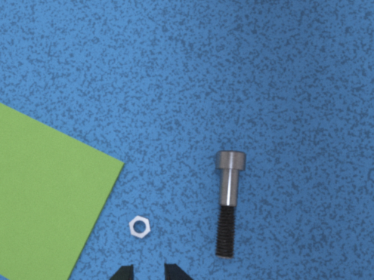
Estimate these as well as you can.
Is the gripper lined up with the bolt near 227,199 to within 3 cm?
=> No.
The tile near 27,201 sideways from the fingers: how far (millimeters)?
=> 84 mm to the left.
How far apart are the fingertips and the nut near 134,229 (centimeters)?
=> About 6.6 cm.
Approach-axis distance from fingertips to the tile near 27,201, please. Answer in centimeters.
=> About 7.7 cm.
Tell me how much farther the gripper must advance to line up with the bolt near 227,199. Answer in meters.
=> About 0.050 m.
